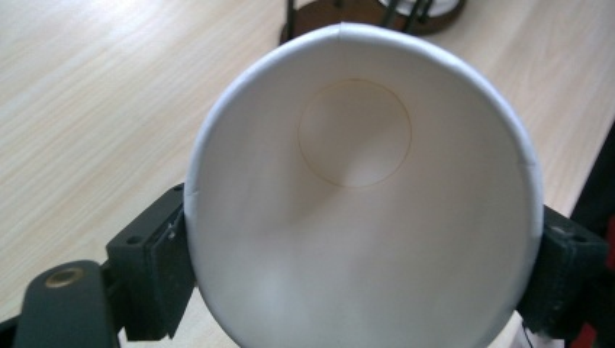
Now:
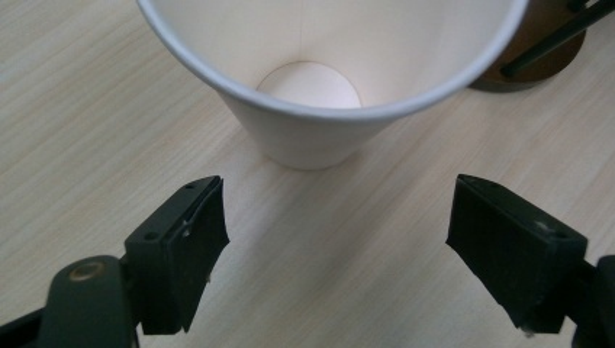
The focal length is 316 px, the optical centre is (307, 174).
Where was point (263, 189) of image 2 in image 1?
hidden
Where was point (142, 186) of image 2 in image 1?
[83, 206]
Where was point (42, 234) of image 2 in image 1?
[2, 250]
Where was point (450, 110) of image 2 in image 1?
hidden
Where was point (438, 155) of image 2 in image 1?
hidden
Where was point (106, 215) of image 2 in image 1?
[54, 230]
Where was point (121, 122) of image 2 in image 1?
[66, 160]
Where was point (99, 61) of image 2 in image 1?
[48, 118]
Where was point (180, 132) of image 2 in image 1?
[112, 163]
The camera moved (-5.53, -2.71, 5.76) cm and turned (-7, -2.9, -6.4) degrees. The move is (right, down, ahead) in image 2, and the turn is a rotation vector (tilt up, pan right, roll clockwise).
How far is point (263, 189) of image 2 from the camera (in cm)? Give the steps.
In image 1: hidden, so can't triangulate
Depth ≈ 16.2 cm
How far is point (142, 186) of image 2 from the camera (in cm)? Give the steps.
In image 1: (83, 206)
Lens distortion: small
Corrected for the turn = (83, 206) rotated by (7, 2.9, 6.4) degrees = (106, 144)
Shift in y = 144 − 186 = -42 px
Pixels from centre = 144 − 174 = -30 px
Depth = (focal length × move down − pixels from centre × move ahead) ÷ shift = (316 × (-2.71) − (-30) × 5.76) ÷ (-42) = (-856.36 − (-172.8)) ÷ (-42) = -683.56 ÷ (-42) = 16.3 cm
